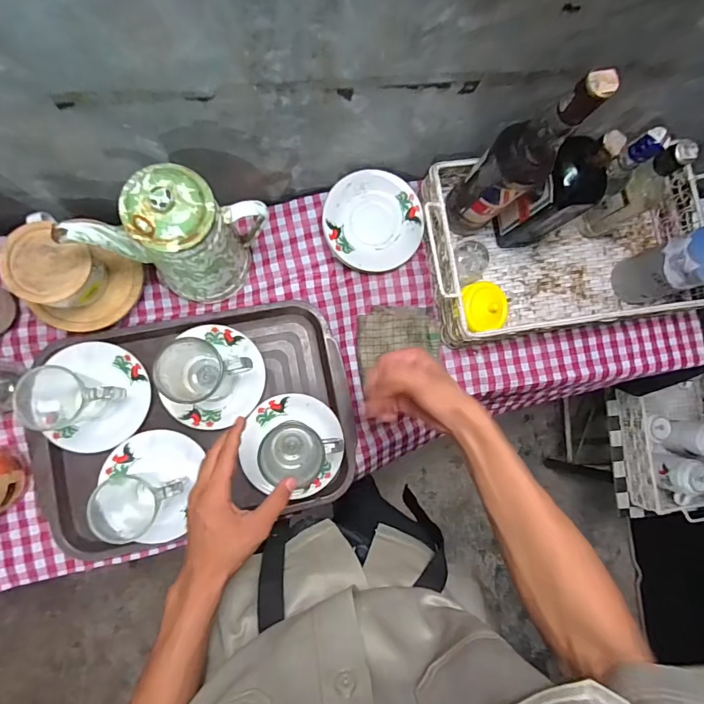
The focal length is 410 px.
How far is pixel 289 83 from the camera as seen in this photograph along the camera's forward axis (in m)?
0.43

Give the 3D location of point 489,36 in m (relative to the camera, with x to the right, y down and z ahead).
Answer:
(0.132, -0.305, 0.400)

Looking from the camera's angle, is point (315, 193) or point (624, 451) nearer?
point (315, 193)

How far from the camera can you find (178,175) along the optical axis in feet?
1.45

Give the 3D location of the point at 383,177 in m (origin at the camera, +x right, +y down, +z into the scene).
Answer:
(0.046, -0.257, 0.611)

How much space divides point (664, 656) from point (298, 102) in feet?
5.71

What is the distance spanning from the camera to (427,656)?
328 mm

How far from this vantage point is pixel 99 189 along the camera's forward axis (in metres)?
0.55

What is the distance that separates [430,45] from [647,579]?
5.260 ft

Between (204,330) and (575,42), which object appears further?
(204,330)

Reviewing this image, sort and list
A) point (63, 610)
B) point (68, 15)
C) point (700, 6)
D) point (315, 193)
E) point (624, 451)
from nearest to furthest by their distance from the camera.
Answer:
point (68, 15) → point (700, 6) → point (315, 193) → point (624, 451) → point (63, 610)

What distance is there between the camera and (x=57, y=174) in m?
0.51

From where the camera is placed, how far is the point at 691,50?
0.47m

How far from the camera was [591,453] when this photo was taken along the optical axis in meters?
1.30

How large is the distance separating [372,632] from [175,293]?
501 mm

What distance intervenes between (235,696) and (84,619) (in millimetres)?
1195

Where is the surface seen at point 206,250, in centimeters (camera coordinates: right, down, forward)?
(-16.9, -11.8, 48.2)

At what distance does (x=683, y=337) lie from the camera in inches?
26.62

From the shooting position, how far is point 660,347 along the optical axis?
67.2 centimetres

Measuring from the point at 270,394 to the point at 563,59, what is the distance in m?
0.55

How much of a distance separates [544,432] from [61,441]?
1.41 meters

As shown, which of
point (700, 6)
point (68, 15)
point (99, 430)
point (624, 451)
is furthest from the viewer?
point (624, 451)

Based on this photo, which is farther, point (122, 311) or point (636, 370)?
point (636, 370)
